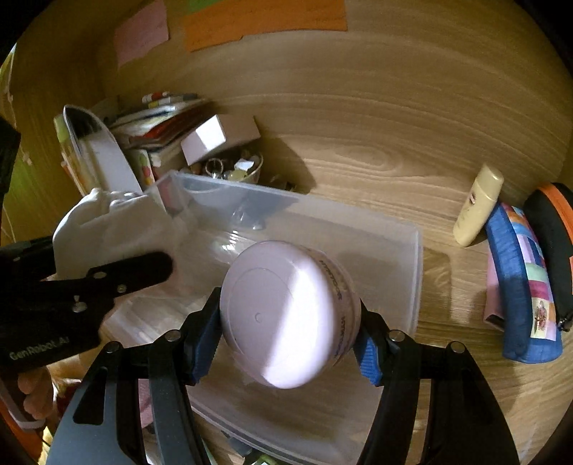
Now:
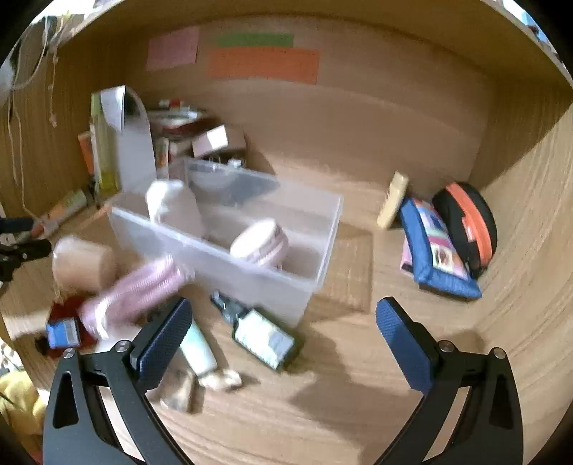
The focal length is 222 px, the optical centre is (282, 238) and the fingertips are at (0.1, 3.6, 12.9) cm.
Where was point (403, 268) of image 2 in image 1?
[489, 319]
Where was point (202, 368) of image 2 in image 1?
out of view
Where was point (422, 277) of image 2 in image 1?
[514, 354]
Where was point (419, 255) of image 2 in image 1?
[515, 320]
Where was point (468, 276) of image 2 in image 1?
[557, 332]
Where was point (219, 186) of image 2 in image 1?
[226, 204]
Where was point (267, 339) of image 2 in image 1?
out of view
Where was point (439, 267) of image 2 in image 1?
[535, 338]
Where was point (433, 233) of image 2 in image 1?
[534, 274]
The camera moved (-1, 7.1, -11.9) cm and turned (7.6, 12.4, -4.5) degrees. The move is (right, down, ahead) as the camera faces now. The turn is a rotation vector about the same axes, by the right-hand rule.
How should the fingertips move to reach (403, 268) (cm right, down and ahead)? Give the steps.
Same point in image 1: (489, 319)
Lens distortion: too large to triangulate
Depth by eye ≈ 28.0 cm
Right of the camera ≈ 17.2 cm
Down from the camera ≈ 4.3 cm
Offset = (right, down, depth) - fingertips = (17.2, 4.3, 28.0) - (0.1, 3.6, 12.9) = (17.1, 0.7, 15.1) cm
Between the fingers? no
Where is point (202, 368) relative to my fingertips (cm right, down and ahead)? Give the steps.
Same point in image 1: out of view, so can't triangulate
Depth by eye ≈ 15.1 cm
Right of the camera ≈ -6.6 cm
Down from the camera ≈ 10.8 cm
Offset = (right, down, depth) - fingertips = (-6.6, 10.8, 15.1) - (0.1, 3.6, 12.9) = (-6.7, 7.2, 2.2) cm
Between the fingers? no
